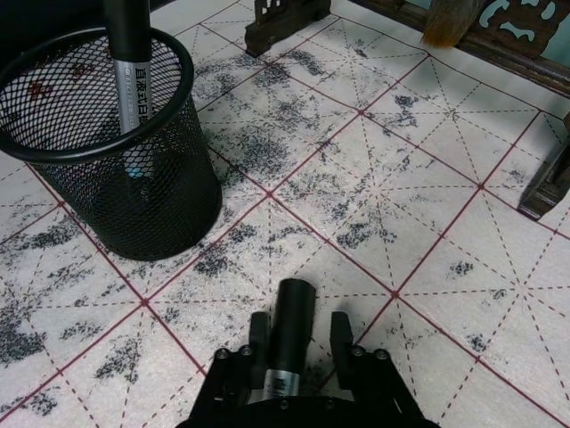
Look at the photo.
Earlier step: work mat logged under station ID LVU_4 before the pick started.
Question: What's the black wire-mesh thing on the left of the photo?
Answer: It's a mesh pen holder.

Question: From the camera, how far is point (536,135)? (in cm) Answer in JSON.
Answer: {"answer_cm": 25.5}

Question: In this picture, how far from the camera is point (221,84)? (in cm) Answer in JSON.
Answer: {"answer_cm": 29.4}

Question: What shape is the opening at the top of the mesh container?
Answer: round, like a circle

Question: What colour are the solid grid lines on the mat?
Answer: The solid grid lines are dark red.

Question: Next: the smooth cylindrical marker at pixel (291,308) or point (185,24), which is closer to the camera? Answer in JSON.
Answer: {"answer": "smooth cylindrical marker at pixel (291,308)"}

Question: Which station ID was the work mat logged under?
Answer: The mat was logged under station ID LVU_4.

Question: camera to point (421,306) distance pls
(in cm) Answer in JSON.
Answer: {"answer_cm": 19.2}

